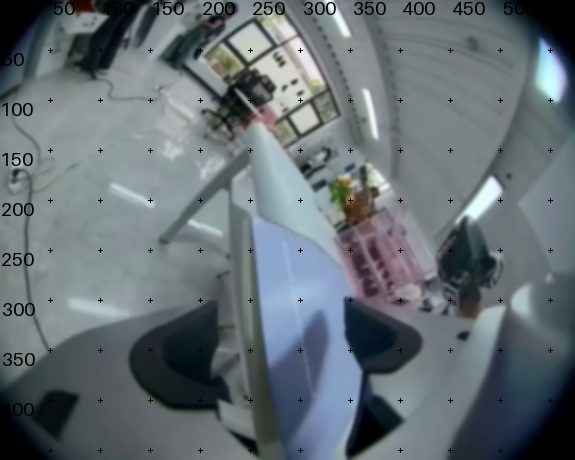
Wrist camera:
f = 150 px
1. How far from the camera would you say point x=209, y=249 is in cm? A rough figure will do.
Point x=209, y=249 sits about 90 centimetres away.
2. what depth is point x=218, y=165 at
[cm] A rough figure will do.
149 centimetres, roughly.
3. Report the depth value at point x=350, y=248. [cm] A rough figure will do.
It's roughly 50 centimetres from the lens.
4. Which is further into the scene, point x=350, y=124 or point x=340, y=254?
I think point x=350, y=124.
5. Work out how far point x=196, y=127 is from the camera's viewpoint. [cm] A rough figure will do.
About 142 centimetres.
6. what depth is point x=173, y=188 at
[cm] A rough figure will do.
I'd estimate 85 centimetres.
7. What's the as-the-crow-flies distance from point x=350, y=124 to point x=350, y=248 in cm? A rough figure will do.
Around 542 centimetres.
